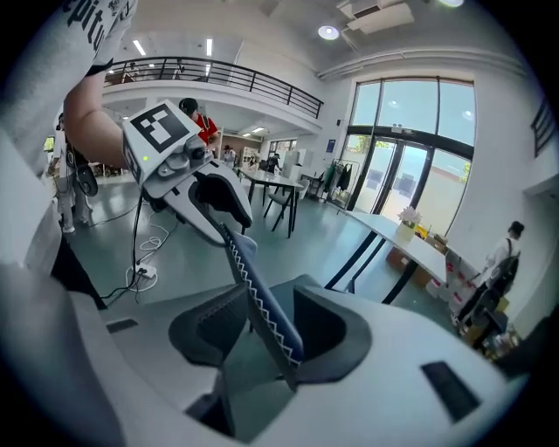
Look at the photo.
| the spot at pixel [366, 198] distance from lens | 334 centimeters |
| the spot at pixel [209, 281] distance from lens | 100 centimeters |
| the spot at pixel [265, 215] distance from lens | 239 centimeters |
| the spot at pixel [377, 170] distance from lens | 295 centimeters |
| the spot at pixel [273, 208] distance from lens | 289 centimeters |
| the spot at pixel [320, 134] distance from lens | 420 centimeters |
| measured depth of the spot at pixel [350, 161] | 362 centimeters |
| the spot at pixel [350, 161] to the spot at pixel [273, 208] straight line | 304 centimeters |
